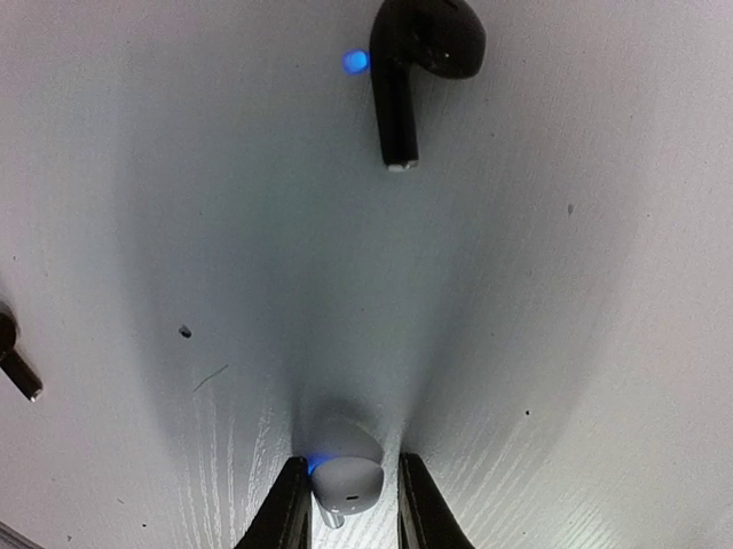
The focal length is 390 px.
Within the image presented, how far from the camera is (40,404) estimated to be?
95 mm

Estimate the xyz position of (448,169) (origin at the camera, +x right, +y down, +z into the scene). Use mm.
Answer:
(16, -19, 68)

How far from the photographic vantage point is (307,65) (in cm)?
6.2

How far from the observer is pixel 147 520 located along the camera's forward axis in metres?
0.11

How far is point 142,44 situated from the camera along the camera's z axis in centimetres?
6.0

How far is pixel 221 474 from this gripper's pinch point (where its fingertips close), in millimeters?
39

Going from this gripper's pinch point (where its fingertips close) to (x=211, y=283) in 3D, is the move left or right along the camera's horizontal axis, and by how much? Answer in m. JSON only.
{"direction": "left", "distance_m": 0.030}

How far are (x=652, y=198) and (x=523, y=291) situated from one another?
36mm

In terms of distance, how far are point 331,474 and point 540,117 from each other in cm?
8.9

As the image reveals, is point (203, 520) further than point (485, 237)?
Yes

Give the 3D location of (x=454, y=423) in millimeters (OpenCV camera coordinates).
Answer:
(23, 35, 88)

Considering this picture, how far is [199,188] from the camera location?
7.0cm

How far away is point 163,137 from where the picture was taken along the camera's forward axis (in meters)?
0.07

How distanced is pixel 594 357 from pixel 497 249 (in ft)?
0.13

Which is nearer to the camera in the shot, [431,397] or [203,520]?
[431,397]

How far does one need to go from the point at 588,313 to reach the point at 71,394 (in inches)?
5.49

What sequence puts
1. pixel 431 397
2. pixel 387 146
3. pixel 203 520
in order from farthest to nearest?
pixel 203 520
pixel 431 397
pixel 387 146

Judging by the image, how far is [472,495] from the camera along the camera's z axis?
0.321 ft

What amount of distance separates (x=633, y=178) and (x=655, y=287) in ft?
0.09

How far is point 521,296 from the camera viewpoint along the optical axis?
0.08m

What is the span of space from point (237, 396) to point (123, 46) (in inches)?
3.22

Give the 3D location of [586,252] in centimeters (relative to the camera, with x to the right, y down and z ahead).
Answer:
(4.7, -0.5, 7.2)

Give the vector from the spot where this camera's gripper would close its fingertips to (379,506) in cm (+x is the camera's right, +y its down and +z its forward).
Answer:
(0.7, 1.4, 0.7)

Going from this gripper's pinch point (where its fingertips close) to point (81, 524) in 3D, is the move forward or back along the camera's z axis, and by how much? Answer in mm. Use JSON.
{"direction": "forward", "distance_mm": 29}

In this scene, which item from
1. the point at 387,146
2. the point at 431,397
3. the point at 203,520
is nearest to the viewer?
the point at 387,146

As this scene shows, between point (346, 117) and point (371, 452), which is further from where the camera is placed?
point (371, 452)

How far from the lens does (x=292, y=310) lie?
7.9 centimetres
